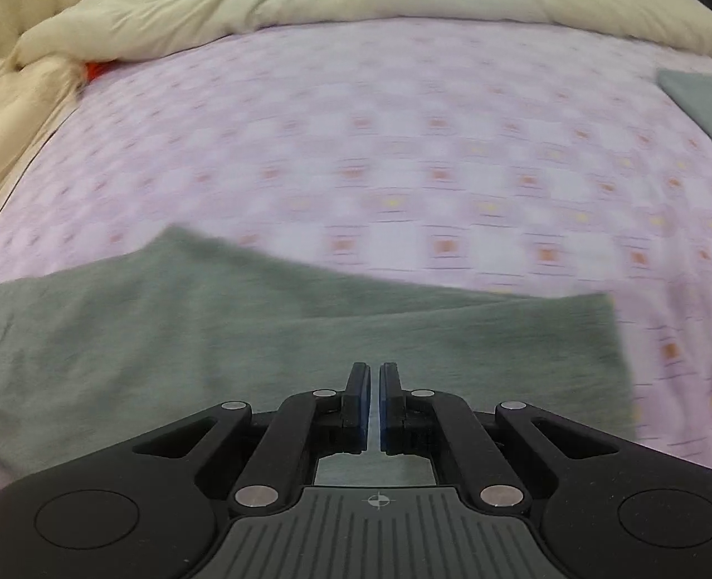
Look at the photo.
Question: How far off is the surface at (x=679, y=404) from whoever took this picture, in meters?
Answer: 0.198 m

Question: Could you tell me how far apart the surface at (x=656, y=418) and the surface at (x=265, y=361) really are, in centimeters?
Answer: 24.3 cm

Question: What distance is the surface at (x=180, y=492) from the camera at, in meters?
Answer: 0.058 m

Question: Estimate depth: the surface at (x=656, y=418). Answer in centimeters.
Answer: 19.8 cm

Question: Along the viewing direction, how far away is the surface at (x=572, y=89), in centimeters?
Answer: 41.5 cm

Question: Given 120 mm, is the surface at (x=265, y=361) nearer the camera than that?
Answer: No

